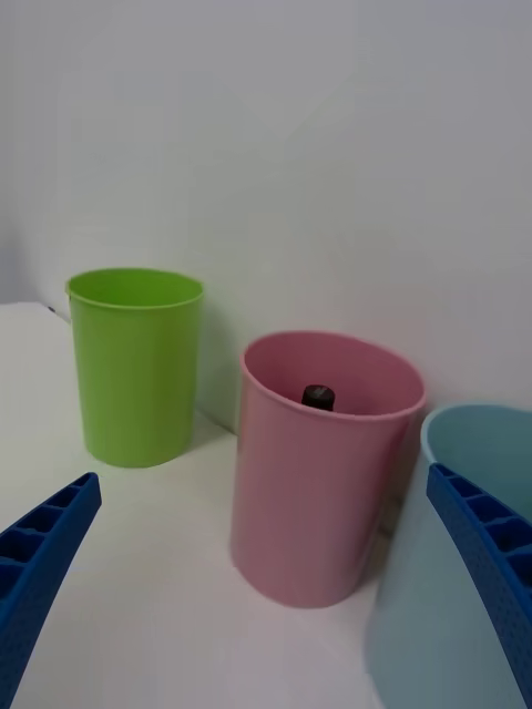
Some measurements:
| proximity winner the pink bin seen at (315, 487) vs the light blue bin seen at (444, 622) | The light blue bin |
| distance camera to pixel (160, 93) | 57 cm |
| extra depth of pixel (407, 383) over pixel (261, 402) | 6 cm |
| measured depth of pixel (368, 441) | 32 cm |
| viewer distance to pixel (377, 86) | 39 cm |
